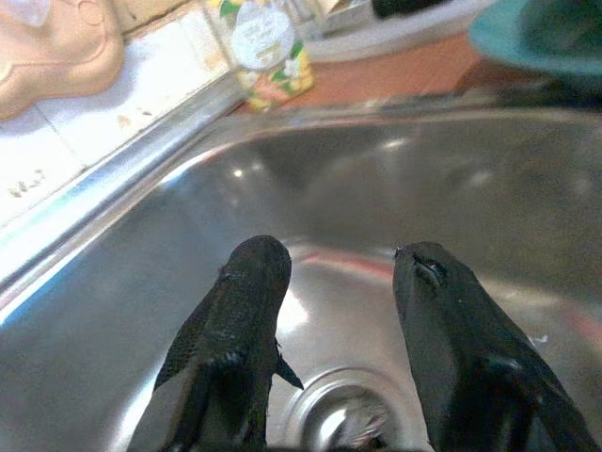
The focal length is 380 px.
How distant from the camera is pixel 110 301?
11.98 inches

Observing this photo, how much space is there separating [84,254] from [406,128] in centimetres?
25.7

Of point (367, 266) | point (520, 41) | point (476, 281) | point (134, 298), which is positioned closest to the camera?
point (476, 281)

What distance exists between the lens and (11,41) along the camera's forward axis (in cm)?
30.1

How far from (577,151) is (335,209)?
19.7 centimetres

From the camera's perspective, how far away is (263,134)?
338mm

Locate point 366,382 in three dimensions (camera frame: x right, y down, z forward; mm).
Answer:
(48, 121, 298)

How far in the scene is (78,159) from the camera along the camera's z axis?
1.183 feet

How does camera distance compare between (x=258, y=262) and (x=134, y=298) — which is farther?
(x=134, y=298)

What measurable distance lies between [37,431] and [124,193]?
0.623ft

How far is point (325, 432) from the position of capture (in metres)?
0.285

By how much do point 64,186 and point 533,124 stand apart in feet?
1.234

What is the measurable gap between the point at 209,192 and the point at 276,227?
0.251 ft

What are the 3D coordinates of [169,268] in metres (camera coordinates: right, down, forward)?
(-0.120, 0.036, 0.338)

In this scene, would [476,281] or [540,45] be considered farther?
[540,45]

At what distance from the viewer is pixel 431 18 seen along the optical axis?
1.131 ft

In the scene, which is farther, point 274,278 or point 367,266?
point 367,266

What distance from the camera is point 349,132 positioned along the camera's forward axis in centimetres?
29.1

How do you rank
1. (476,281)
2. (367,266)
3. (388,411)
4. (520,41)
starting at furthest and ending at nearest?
(367,266) > (388,411) > (520,41) > (476,281)

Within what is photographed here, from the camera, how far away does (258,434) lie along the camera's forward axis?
0.222ft

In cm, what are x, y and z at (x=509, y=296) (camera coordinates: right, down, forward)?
(15.4, 5.1, 28.6)

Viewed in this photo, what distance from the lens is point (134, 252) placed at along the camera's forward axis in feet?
1.035

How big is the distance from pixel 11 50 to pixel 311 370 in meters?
0.355
